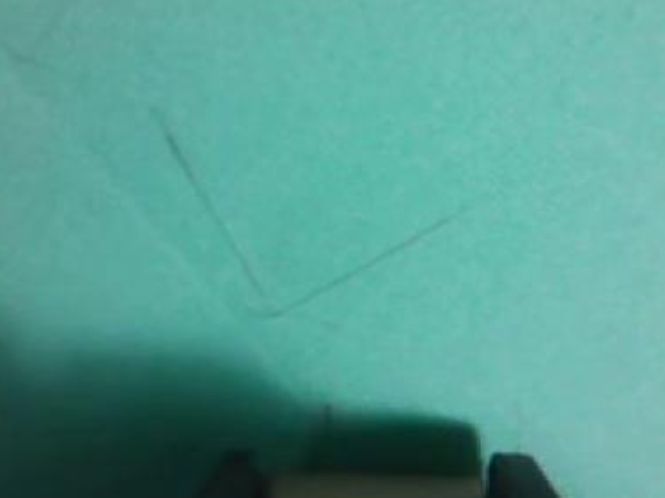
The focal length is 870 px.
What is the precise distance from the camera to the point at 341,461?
12.7 cm

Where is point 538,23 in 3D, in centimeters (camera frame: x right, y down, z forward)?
(2.8, -3.0, 11.6)

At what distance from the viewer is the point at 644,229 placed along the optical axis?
4.71 inches

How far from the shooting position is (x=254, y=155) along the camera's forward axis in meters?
0.120

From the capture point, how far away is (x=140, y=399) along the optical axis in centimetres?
12.7

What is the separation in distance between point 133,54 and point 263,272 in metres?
0.034

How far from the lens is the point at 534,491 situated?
10.2 cm

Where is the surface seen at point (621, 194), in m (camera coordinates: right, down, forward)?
(0.040, -0.008, 0.119)

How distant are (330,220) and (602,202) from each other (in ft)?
0.124

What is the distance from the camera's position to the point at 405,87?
0.387 feet

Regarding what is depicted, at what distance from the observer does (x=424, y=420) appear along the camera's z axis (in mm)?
125

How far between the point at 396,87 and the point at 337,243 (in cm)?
2.3

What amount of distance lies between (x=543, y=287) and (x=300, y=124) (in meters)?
0.041

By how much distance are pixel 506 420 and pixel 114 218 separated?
0.205 feet

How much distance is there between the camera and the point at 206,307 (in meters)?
0.124

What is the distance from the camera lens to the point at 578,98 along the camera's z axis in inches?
4.61

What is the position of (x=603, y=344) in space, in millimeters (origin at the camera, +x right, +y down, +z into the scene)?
(39, 14, 122)

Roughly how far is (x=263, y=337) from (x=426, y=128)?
0.123 feet
